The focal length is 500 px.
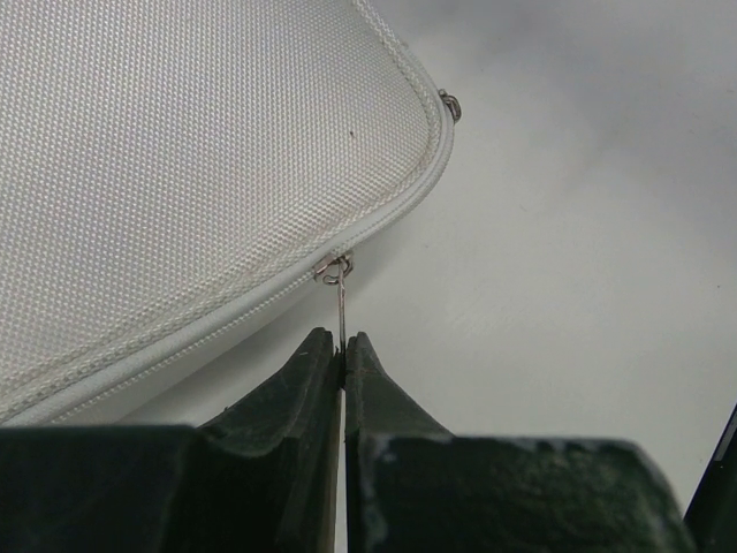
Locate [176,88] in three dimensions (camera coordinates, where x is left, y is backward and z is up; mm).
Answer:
(56, -141, 54)

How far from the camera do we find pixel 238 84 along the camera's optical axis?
0.486ft

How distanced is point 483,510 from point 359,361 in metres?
0.083

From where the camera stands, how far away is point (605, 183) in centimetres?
33.3

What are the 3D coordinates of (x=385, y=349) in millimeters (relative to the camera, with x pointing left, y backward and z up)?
(-7, -237, -35)

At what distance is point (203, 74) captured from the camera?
14.5 cm

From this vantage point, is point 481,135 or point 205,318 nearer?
point 205,318

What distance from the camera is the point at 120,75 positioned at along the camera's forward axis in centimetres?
13.5

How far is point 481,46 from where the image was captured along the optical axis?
0.330 m

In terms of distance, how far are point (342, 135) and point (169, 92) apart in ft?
0.169

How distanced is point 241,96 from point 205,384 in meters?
0.117

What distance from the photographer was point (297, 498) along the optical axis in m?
0.062

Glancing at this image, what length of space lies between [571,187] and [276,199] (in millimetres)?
239

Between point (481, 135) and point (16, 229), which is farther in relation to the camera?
point (481, 135)

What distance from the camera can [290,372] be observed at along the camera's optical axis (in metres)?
0.104

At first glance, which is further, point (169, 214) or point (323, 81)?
point (323, 81)

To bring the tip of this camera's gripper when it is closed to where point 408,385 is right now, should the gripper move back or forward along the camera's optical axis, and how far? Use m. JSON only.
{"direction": "forward", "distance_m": 0.086}

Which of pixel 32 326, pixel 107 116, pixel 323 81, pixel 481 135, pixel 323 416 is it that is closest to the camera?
pixel 323 416

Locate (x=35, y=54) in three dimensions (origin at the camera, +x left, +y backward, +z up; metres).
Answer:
(0.089, -0.128, 0.059)

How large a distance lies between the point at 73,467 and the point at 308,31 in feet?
0.526

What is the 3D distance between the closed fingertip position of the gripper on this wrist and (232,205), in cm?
4.8

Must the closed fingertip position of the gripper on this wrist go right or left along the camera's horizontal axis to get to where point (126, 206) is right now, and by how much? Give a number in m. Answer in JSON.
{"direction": "left", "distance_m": 0.053}

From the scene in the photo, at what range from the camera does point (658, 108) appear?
38.4cm

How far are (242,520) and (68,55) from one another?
0.449ft

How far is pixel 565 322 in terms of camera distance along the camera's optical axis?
284 mm

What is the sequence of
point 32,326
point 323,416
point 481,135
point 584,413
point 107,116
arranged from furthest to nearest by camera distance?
point 481,135 → point 584,413 → point 107,116 → point 32,326 → point 323,416

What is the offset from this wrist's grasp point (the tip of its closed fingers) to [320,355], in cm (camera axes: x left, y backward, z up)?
(0.2, 3.3, -0.1)
